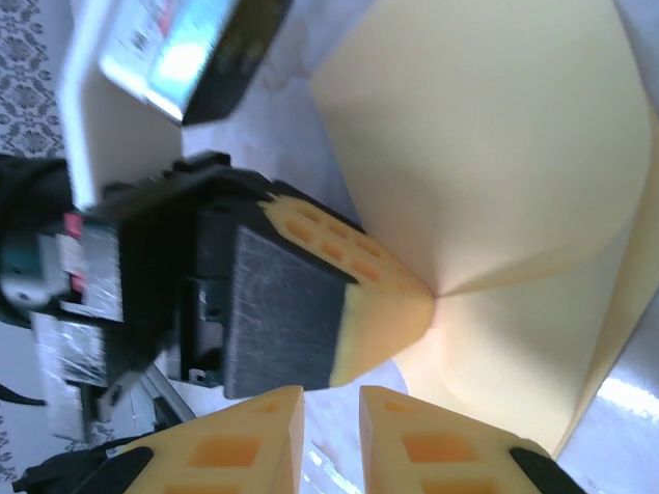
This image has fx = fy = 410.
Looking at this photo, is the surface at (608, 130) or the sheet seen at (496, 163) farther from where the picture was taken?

It would be the sheet seen at (496, 163).

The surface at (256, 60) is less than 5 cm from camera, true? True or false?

False.

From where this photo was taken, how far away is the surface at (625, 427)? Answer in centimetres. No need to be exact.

It's about 10 cm away.

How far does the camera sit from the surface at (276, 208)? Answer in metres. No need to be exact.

0.12 m or so.

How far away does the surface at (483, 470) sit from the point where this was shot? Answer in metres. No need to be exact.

Estimated at 0.06 m.

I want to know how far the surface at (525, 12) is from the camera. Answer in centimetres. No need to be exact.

Approximately 10 cm.

